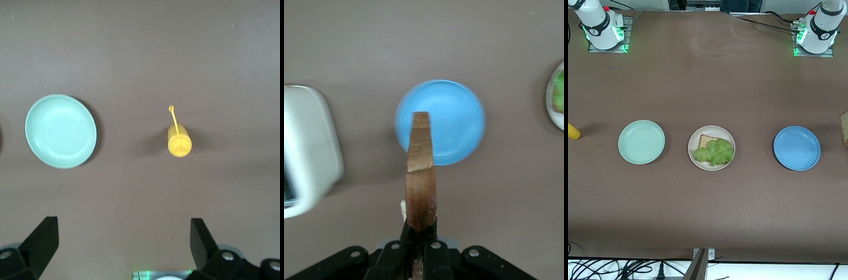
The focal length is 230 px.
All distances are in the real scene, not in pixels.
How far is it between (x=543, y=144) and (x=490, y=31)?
0.311 m

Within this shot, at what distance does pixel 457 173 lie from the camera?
0.574 metres

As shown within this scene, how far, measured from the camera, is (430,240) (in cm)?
12.4

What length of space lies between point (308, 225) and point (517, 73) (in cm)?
63.9

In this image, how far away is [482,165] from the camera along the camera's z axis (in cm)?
57.3

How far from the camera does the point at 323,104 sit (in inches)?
19.80

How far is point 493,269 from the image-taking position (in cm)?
9.4

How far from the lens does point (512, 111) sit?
0.545 metres

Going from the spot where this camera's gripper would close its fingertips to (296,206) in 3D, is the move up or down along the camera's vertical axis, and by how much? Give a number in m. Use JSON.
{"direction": "down", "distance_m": 0.049}

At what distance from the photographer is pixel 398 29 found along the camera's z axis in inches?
19.20

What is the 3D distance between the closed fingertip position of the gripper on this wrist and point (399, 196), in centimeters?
42.7

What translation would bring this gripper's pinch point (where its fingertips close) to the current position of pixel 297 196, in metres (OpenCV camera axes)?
(-0.214, 0.034, 0.231)

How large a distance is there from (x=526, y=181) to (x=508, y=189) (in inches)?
2.11

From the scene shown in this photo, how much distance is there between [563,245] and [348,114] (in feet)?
2.329

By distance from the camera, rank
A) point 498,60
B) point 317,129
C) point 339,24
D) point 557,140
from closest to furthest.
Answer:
point 317,129, point 339,24, point 498,60, point 557,140

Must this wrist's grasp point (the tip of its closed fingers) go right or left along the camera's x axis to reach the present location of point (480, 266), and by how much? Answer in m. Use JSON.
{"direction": "right", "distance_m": 0.027}

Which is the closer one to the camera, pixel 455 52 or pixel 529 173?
pixel 455 52

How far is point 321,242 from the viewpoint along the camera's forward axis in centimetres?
59.5

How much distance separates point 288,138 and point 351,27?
0.879 ft

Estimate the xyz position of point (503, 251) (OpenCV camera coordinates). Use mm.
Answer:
(230, 324, 640)

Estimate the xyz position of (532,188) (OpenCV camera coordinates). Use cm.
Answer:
(29.7, 13.3, 59.9)

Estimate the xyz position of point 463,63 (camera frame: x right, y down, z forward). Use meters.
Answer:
(0.090, -0.175, 0.512)

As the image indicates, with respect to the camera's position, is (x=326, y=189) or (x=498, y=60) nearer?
(x=326, y=189)

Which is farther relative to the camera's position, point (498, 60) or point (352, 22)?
point (498, 60)

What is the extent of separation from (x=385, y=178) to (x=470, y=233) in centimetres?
28.6

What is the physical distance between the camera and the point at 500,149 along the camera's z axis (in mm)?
566

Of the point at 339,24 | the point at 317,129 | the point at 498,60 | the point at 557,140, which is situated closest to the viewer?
the point at 317,129
